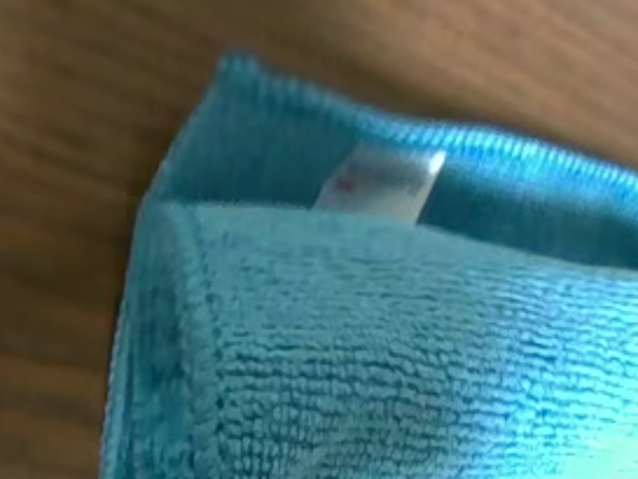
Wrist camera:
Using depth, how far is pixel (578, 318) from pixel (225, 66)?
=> Roughly 85 mm.
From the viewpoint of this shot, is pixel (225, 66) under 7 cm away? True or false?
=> false
